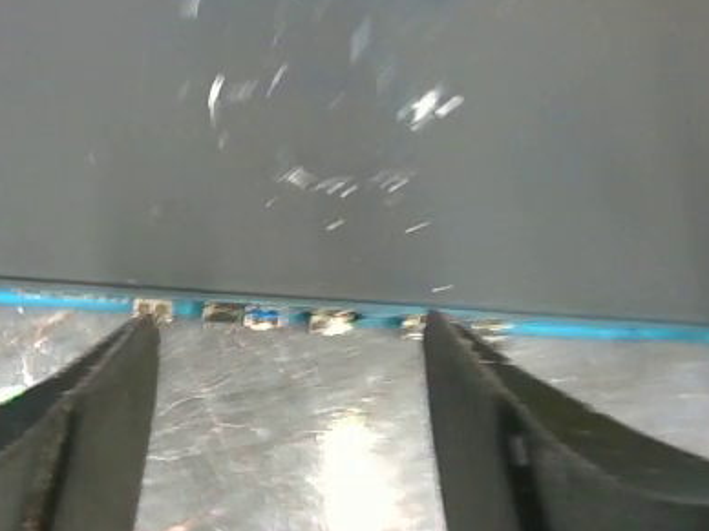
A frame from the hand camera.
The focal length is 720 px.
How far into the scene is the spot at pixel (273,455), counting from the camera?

28.4 cm.

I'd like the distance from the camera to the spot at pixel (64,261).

23.2 cm.

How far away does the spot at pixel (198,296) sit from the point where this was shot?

24.4 cm.

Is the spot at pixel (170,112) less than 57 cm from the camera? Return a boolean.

True

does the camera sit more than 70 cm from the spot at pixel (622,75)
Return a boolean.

False

